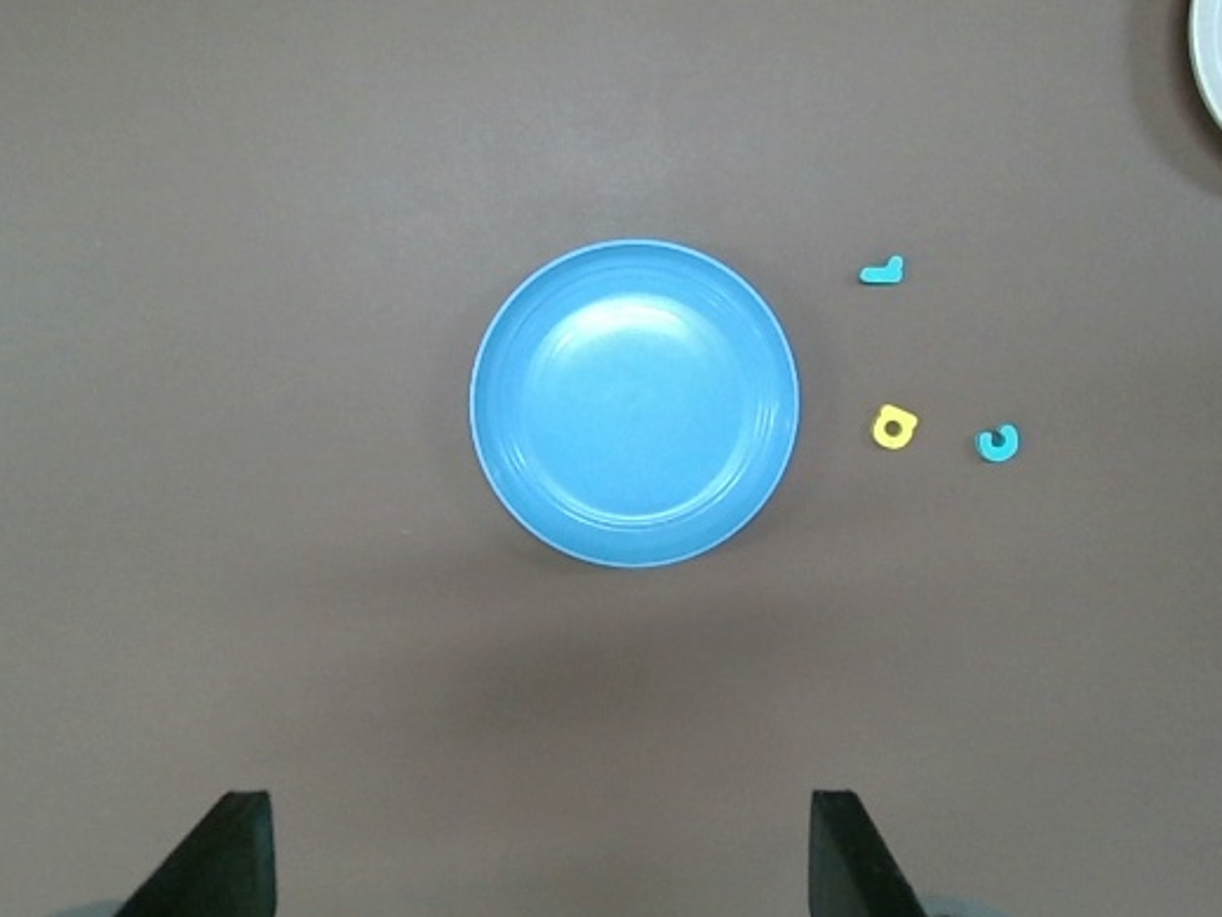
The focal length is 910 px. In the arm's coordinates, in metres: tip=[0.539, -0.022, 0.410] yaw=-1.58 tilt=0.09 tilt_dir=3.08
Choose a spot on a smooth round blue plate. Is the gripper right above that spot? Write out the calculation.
Smooth round blue plate: at (635, 405)
Spot straight below the gripper: (588, 449)
Offset right in the image ≈ 0.030 m
Offset up in the image ≈ 0.026 m
Image right, in the arm's axes = (cos(yaw), sin(yaw)) = (cos(-1.58), sin(-1.58)) = (-0.009, -1.000)
Image up, in the arm's axes = (-sin(yaw), cos(yaw)) = (1.000, -0.009)
Move = offset right * image right + offset up * image up = 0.030 * (-0.009, -1.000) + 0.026 * (1.000, -0.009) = (0.026, -0.030) m
Goal = tip + move = (0.539, -0.022) + (0.026, -0.030) = (0.565, -0.052) m
Distance to move = sqrt(0.026^2 + (-0.030)^2) = 0.040 m
Lined up (within 0.02 m)? 0.040 >= 0.02, so no
